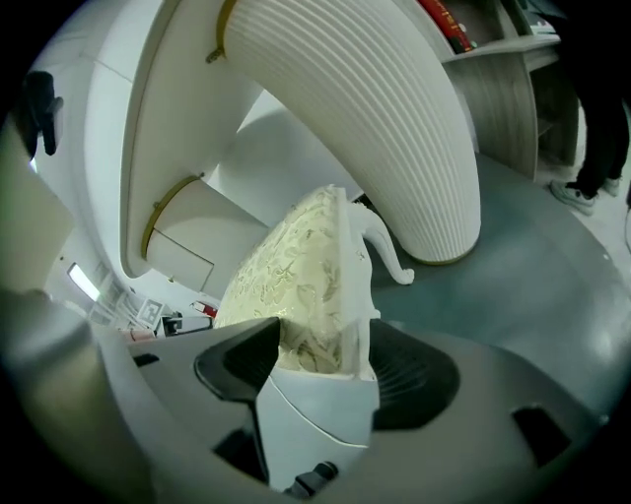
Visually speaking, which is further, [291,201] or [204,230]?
[291,201]

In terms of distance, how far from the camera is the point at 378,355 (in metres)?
0.074

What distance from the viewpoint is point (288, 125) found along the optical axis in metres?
0.553

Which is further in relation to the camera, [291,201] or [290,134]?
[291,201]

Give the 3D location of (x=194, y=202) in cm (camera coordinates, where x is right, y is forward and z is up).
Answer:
(-38.9, 38.2, 14.4)

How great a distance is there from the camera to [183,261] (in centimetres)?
37.2

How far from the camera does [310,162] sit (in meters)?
0.627

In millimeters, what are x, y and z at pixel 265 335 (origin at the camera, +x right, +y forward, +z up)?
(-31, 77, -51)

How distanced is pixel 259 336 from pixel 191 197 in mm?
522

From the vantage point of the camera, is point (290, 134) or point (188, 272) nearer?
point (188, 272)

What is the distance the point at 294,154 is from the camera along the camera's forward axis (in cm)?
60.7

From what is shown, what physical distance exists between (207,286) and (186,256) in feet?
0.415

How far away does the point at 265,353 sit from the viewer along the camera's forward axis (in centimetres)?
7.7

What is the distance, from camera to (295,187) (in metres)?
0.699

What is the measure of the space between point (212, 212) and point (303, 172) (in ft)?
1.409

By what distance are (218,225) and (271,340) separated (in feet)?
1.547

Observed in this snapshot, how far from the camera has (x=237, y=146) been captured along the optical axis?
59.3cm
